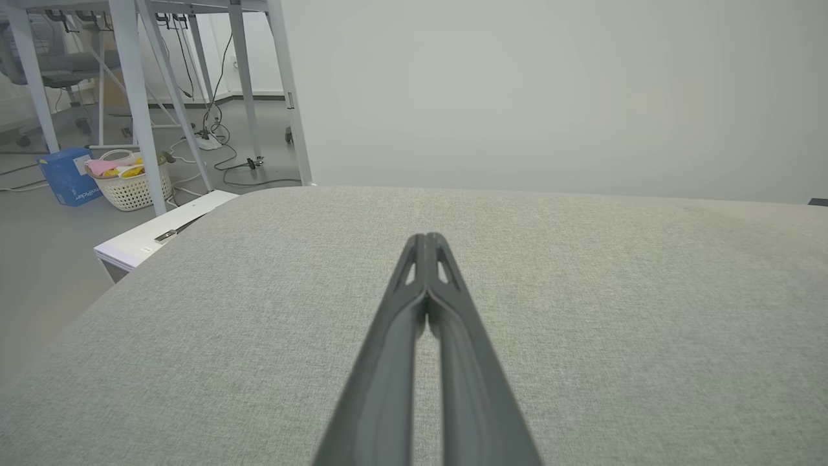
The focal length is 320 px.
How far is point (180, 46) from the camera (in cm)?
208.5
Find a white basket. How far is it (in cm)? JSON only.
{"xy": [132, 188], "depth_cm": 116.2}
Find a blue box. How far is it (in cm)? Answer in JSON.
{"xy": [65, 175], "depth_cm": 119.8}
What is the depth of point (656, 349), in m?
0.229
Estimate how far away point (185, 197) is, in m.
1.275
